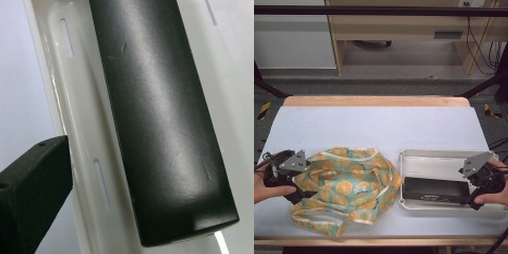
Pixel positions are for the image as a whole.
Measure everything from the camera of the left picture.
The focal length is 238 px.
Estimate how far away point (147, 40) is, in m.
0.126
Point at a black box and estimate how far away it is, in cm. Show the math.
Location: (162, 119)
Opposite edges: (115, 124), (206, 104)
Size in pixels = √((206 - 115)² + (124 - 104)²) = 93 px
Actual size ≈ 4.8 cm
Depth = focal length × actual size / size in pixels = 238 × 4.8 / 93 = 12.3 cm
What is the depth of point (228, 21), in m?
0.195
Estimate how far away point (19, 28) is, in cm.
18.1
